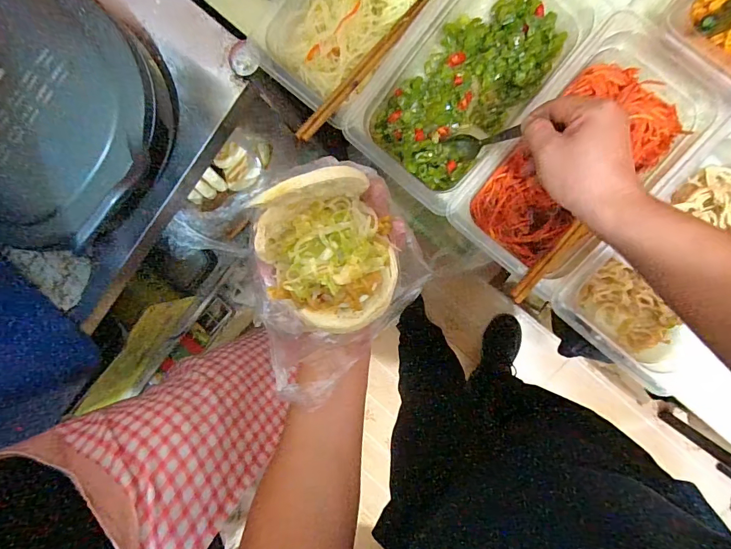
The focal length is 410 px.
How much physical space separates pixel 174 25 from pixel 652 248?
0.553 meters

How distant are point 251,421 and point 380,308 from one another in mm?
259

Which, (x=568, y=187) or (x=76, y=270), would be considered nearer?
(x=568, y=187)

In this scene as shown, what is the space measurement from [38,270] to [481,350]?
1.019m

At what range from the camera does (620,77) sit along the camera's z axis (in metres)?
0.448

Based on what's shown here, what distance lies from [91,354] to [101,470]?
1.049ft

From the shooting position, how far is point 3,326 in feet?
1.579

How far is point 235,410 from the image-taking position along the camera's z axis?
1.555ft

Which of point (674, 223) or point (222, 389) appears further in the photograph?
point (222, 389)

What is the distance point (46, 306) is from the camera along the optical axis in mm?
547

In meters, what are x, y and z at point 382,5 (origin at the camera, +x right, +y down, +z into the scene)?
(0.018, -0.303, 0.477)

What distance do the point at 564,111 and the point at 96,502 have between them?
49.5cm

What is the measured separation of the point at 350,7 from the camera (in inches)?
18.63

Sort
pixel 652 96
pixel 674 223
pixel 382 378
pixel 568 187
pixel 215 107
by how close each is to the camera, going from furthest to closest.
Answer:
pixel 382 378, pixel 215 107, pixel 652 96, pixel 568 187, pixel 674 223

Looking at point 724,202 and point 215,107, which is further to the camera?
point 215,107

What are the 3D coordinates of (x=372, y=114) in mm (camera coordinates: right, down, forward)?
(7, -180, 471)

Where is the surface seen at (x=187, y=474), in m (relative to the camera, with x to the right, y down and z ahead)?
(-0.171, 0.192, 0.375)

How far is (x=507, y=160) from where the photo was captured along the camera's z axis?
47.0 centimetres

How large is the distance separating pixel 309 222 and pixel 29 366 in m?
0.468

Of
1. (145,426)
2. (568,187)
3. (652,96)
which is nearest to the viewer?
(568,187)

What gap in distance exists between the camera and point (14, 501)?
0.298 metres

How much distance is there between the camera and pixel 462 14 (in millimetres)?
469

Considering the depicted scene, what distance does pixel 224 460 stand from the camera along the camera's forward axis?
1.364ft
